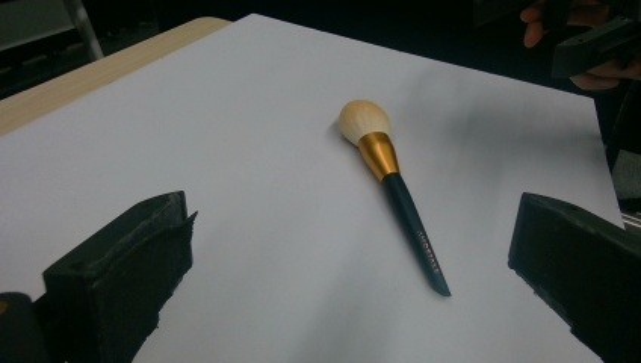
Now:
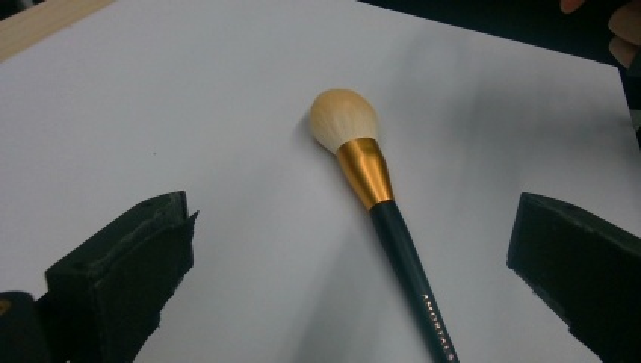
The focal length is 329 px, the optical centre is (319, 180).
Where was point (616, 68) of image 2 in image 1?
[592, 100]
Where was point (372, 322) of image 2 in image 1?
[381, 253]
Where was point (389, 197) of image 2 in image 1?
[396, 170]
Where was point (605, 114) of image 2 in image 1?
[580, 131]
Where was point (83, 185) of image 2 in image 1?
[175, 156]
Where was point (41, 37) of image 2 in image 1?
[137, 65]
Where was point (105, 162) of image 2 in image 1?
[189, 143]
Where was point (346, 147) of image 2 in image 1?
[366, 138]
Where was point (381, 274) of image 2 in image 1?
[389, 224]
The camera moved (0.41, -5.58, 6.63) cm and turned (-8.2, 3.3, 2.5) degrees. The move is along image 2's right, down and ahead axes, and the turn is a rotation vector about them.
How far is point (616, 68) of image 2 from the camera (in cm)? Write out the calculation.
Same point in image 1: (592, 100)
Lens distortion: small
Corrected for the turn = (592, 100) rotated by (8.2, -3.3, -2.5) degrees = (569, 41)
Shift in x = 569 - 616 = -47 px
Pixels from centre = 569 - 319 = 250 px
Depth = (focal length * move right - pixels from centre * move ahead) / shift = (329 * 0.41 - 250 * 6.63) / (-47) = (134.89 - 1657.5) / (-47) = -1522.61 / (-47) = 32.4 cm
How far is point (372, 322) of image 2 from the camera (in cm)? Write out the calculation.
Same point in image 1: (381, 253)
Lens distortion: small
Corrected for the turn = (381, 253) rotated by (8.2, -3.3, -2.5) degrees = (363, 202)
Shift in y = 202 - 322 = -120 px
Pixels from centre = 202 - 180 = 22 px
Depth = (focal length * move down - pixels from centre * move ahead) / shift = (329 * (-5.58) - 22 * 6.63) / (-120) = (-1835.82 - 145.86) / (-120) = -1981.68 / (-120) = 16.5 cm
